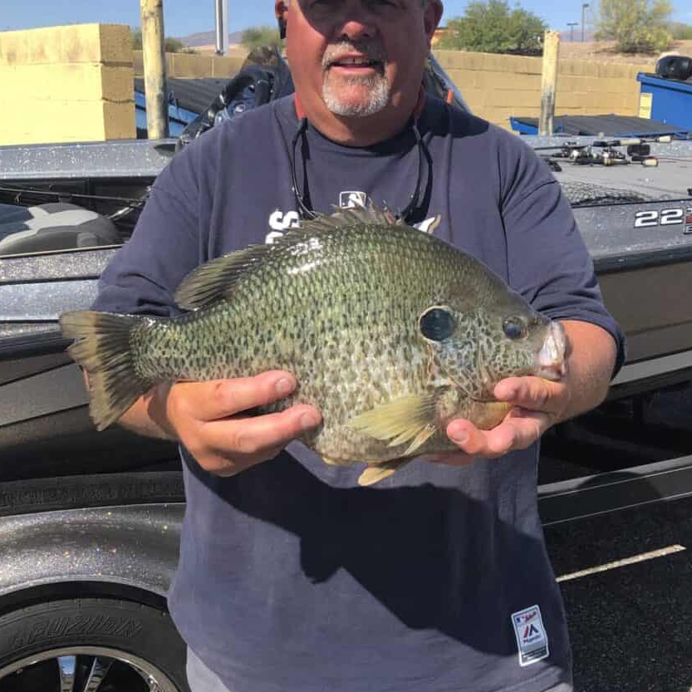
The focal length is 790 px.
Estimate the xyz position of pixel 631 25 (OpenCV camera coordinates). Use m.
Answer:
(19.46, -21.83, 53.19)

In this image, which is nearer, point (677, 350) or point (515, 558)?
point (515, 558)

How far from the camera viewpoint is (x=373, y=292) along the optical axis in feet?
3.89

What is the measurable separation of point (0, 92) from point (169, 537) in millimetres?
12755

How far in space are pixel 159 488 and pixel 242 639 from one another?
0.89 metres

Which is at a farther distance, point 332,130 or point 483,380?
point 332,130

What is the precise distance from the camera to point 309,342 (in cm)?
118

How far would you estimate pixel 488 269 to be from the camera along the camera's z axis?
1.25m

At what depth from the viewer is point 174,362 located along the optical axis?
1.25m

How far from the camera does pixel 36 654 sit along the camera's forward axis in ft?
7.03

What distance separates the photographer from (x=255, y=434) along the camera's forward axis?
3.79 ft

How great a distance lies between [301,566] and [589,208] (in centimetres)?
204

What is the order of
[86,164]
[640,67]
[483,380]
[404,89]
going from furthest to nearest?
[640,67] > [86,164] > [404,89] > [483,380]

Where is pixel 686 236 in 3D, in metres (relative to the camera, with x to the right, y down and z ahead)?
(1.35, -0.44, 3.13)

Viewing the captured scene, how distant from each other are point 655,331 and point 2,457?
2409 mm

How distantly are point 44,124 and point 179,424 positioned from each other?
492 inches

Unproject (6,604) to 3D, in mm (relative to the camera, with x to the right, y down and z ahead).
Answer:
(-880, 668, 2081)

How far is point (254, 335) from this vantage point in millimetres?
1197

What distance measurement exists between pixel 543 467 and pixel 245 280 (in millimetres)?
3127

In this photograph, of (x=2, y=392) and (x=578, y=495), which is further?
(x=578, y=495)

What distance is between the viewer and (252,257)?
127 cm

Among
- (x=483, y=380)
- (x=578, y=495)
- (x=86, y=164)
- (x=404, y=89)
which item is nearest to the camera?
(x=483, y=380)

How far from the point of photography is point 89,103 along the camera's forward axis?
11.5m
